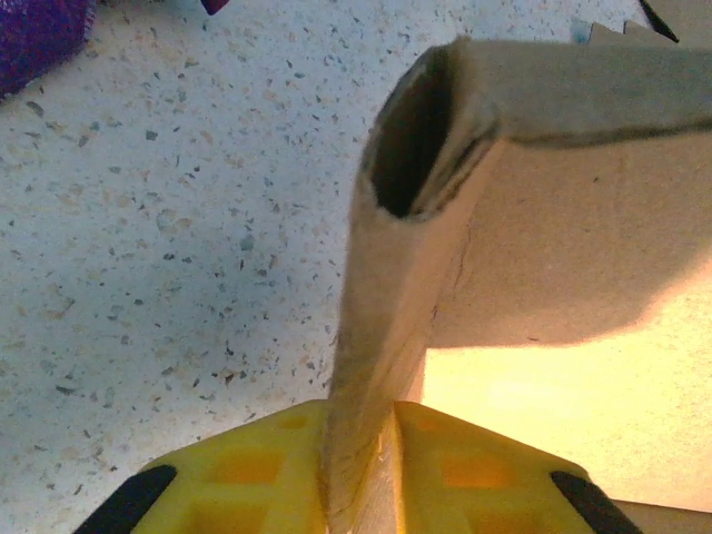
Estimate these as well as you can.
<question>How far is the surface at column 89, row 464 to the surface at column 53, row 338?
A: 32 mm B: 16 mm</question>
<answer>A</answer>
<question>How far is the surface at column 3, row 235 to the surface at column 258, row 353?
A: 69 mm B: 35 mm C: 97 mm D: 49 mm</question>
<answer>A</answer>
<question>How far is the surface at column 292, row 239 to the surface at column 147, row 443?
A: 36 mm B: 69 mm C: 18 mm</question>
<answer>B</answer>
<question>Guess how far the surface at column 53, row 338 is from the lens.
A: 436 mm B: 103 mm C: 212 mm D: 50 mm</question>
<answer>B</answer>
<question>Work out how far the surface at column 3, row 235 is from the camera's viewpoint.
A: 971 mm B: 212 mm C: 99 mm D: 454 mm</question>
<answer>C</answer>
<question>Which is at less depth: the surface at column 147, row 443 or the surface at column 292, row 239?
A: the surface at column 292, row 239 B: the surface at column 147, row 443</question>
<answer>B</answer>
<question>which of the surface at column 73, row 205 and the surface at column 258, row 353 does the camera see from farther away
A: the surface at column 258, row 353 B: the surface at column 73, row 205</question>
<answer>A</answer>
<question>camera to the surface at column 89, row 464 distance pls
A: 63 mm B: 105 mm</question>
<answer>B</answer>
